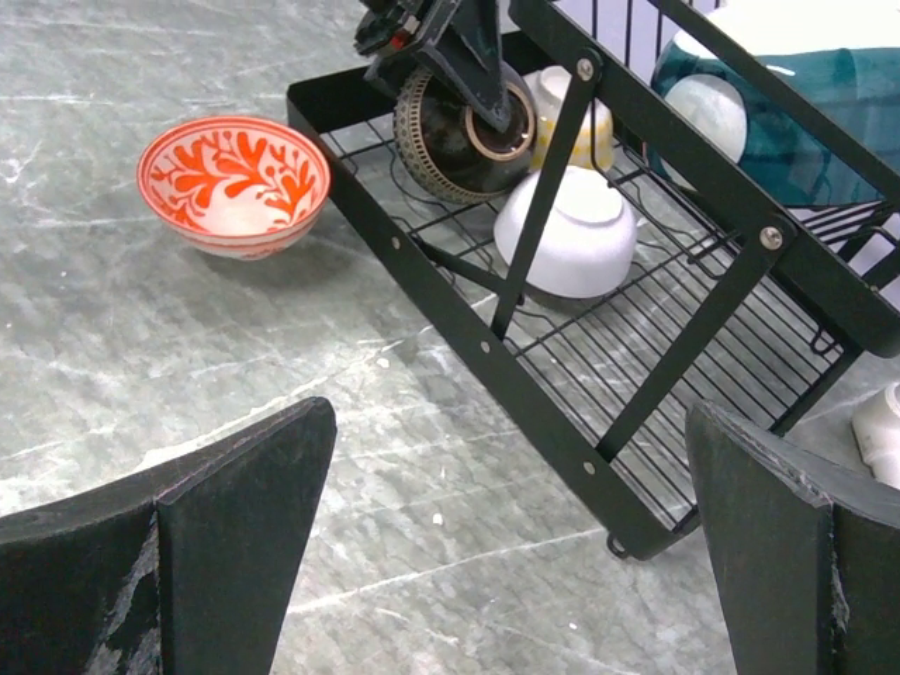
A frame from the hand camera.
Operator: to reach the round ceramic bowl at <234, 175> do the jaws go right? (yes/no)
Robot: No.
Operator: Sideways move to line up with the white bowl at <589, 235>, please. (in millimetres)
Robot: right by 45
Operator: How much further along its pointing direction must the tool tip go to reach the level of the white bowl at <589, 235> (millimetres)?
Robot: 250
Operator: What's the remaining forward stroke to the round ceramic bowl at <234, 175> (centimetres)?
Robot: 28.8
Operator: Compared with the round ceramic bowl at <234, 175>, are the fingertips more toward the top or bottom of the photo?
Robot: Bottom.
